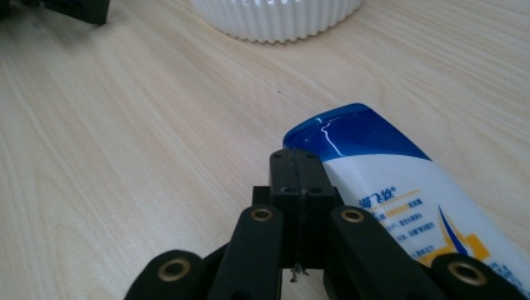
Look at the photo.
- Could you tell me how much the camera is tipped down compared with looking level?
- Approximately 61 deg.
